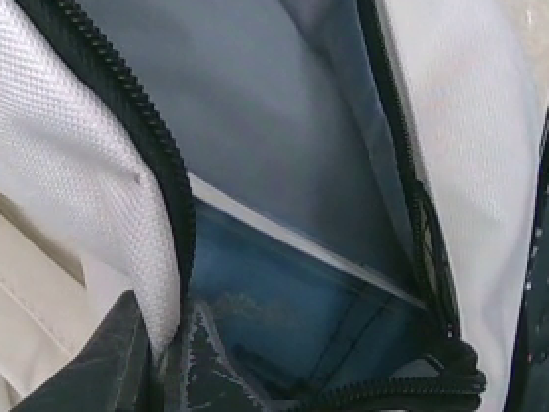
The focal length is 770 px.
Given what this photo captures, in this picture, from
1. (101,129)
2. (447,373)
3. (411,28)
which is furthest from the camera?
(411,28)

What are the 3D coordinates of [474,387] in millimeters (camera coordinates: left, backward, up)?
(-48, -190, -43)

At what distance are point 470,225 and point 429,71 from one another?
0.062m

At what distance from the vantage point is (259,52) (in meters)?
0.313

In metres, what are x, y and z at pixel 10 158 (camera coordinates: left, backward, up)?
(0.051, -0.144, 0.009)

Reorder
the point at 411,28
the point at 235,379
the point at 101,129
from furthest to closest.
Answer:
the point at 411,28 → the point at 101,129 → the point at 235,379

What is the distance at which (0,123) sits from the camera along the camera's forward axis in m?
0.139

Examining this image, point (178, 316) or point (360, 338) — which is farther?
point (360, 338)

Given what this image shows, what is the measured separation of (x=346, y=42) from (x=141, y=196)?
0.189m

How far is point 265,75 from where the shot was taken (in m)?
0.313

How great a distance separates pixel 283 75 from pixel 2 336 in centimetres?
14.8

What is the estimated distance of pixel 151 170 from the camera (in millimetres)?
125

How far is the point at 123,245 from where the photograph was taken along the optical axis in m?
0.128

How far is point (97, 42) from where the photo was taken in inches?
4.95

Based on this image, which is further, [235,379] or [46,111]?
[46,111]

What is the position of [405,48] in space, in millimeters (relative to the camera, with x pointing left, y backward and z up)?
(-48, -291, 59)

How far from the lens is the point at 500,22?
0.297 metres

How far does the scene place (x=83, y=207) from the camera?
5.26 inches

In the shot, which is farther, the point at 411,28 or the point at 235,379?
the point at 411,28

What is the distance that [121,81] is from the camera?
12.5 cm

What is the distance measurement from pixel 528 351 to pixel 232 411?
0.273m

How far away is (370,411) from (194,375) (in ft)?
0.273

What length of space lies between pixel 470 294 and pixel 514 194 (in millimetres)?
43
